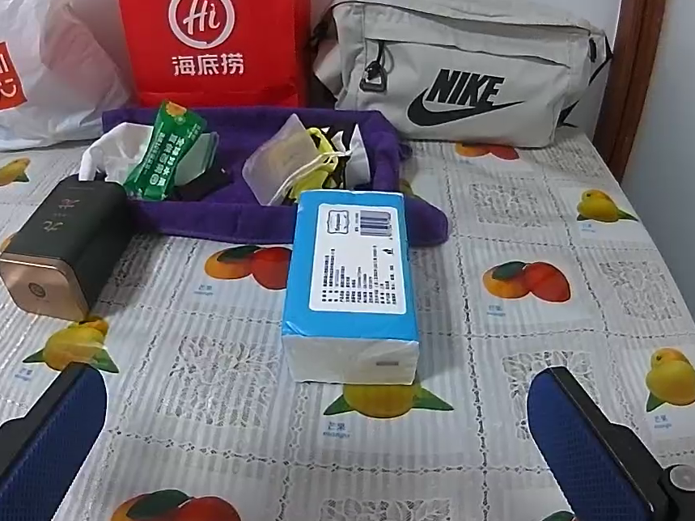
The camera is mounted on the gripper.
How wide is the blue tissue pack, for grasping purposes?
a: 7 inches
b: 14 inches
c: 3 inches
c: 3 inches
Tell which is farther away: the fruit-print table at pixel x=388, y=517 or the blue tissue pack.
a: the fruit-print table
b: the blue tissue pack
b: the blue tissue pack
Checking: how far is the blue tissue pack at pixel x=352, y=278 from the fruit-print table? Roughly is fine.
6 inches
